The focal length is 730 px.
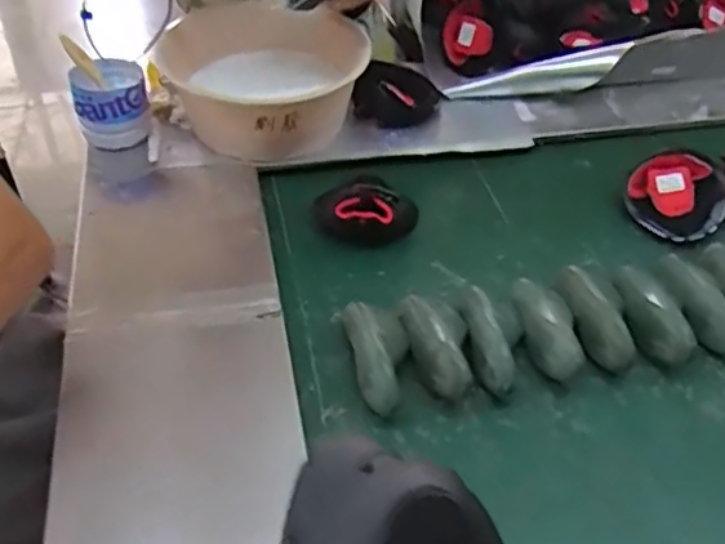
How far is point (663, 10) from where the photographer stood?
53.03 inches

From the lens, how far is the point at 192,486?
715 millimetres

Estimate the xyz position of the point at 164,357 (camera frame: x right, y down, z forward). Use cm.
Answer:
(-22.3, 9.7, 82.8)

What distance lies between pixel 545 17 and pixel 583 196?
359mm

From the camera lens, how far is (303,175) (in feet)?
3.57

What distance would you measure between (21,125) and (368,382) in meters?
2.11

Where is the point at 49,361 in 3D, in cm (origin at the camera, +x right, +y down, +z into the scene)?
(-38.8, 11.1, 91.0)

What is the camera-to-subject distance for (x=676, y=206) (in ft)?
3.41

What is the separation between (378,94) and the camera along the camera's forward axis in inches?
45.10

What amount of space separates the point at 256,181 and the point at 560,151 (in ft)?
1.57

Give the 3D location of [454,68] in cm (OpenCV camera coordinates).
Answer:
(16.4, -36.1, 130.4)

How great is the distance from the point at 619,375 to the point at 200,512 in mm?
484

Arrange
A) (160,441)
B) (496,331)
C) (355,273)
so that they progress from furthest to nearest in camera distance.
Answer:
(355,273), (496,331), (160,441)

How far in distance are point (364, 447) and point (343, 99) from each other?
716 millimetres

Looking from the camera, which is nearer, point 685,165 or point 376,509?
point 376,509

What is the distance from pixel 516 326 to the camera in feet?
2.85

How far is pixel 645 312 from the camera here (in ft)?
2.84

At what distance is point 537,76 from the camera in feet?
3.82

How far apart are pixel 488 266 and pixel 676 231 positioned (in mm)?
283

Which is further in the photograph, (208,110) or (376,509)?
(208,110)

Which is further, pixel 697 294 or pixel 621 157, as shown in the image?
pixel 621 157

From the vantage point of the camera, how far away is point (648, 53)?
3.982 feet

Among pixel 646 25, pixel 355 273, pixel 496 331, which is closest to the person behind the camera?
pixel 496 331
